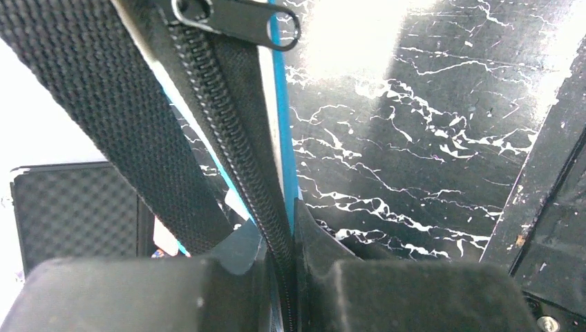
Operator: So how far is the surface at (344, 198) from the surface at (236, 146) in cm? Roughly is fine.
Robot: 38
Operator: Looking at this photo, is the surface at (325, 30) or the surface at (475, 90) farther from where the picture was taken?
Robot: surface at (325, 30)
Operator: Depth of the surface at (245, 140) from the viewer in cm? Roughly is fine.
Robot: 7
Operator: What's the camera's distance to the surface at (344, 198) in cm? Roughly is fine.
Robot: 44
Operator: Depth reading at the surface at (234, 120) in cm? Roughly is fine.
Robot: 7
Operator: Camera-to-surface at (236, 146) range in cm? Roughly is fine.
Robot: 7
